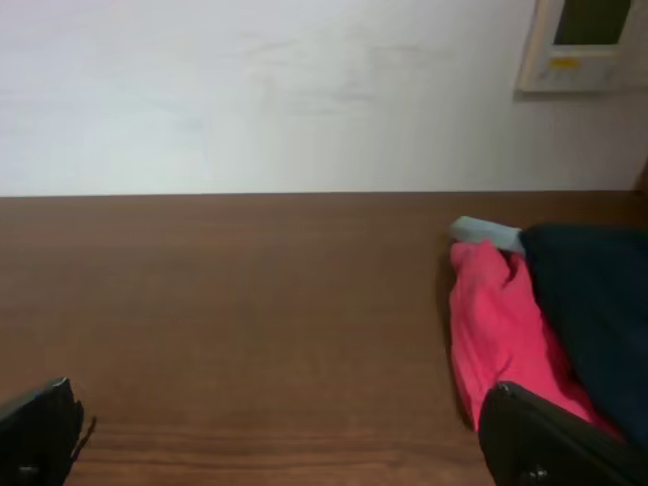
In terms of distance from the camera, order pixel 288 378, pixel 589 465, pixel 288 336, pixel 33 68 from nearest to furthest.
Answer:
pixel 589 465 → pixel 288 378 → pixel 288 336 → pixel 33 68

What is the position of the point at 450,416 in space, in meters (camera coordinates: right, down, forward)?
(0.084, 0.116, 0.303)

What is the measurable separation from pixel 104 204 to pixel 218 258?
0.720 feet

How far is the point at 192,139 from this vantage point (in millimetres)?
575

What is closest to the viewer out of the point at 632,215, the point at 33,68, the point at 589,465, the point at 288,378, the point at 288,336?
the point at 589,465

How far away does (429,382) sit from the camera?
32.8 centimetres

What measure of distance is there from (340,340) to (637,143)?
56.1 cm

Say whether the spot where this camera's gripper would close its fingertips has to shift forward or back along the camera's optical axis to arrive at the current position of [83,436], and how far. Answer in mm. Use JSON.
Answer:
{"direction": "forward", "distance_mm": 175}

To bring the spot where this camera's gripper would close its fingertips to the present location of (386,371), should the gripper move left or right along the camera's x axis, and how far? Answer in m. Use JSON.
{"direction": "right", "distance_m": 0.056}

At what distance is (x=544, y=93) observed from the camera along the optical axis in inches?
23.77

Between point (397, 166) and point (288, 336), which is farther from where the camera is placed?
point (397, 166)

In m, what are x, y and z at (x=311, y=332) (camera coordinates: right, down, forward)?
(-0.012, 0.075, 0.368)

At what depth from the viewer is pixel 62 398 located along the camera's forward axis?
84 mm

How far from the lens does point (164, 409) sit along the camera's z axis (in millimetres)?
293

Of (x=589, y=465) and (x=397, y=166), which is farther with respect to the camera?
(x=397, y=166)

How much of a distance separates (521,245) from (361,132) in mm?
263

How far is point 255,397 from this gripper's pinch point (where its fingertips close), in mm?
229

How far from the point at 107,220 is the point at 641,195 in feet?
2.444

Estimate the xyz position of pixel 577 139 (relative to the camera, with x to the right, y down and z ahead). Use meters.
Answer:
(0.349, -0.144, 0.644)

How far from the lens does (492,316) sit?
352 millimetres

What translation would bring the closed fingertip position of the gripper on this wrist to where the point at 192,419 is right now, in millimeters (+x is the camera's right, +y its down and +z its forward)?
(-79, 85, 193)

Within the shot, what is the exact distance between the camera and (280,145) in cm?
59.4

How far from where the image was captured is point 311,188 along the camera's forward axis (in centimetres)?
63.3

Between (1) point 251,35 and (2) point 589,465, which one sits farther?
(1) point 251,35

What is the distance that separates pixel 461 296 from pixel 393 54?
0.329m

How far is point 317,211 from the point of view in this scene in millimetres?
577

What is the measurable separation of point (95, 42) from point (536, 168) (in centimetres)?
61.5
